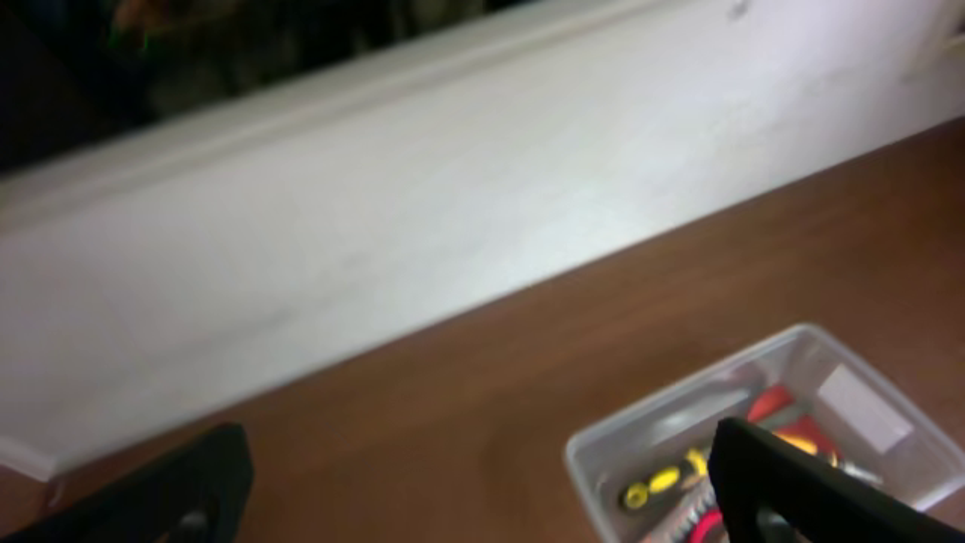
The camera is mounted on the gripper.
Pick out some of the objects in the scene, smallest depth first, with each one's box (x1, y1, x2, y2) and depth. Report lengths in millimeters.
1. clear plastic bin: [565, 324, 965, 543], 495 mm
2. yellow and black tool: [620, 449, 707, 511], 516 mm
3. red plastic object: [746, 385, 796, 422], 572 mm

